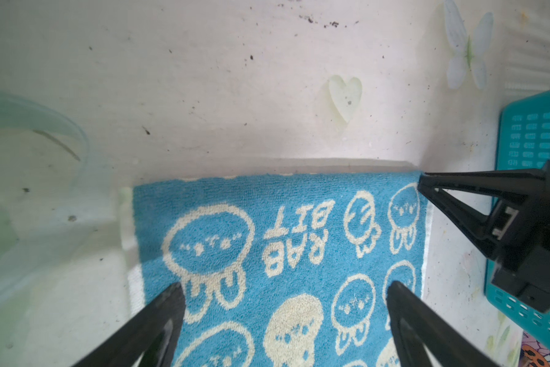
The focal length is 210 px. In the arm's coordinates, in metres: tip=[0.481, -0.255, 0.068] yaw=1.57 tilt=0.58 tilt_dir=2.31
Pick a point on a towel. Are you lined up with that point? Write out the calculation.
Towel: pixel (287, 242)
Going straight down, the gripper lands at: (252, 252)
Error right in the picture ≈ 0.026 m
Error up in the picture ≈ 0.002 m
Picture right, in the arm's axes = (cos(yaw), sin(yaw)) = (cos(1.57), sin(1.57)) = (0.001, 1.000)
Picture up, in the arm's axes = (-sin(yaw), cos(yaw)) = (-1.000, 0.001)
Move = error right · picture right + error up · picture up = 0.026 · (0.001, 1.000) + 0.002 · (-1.000, 0.001) = (-0.002, 0.026) m
New position = tip + move = (0.481, -0.255) + (-0.002, 0.026) = (0.479, -0.229) m
Length of the move = √((-0.002)² + 0.026²) = 0.026 m
Lined up (within 0.02 m)? 0.026 ≥ 0.02, so no
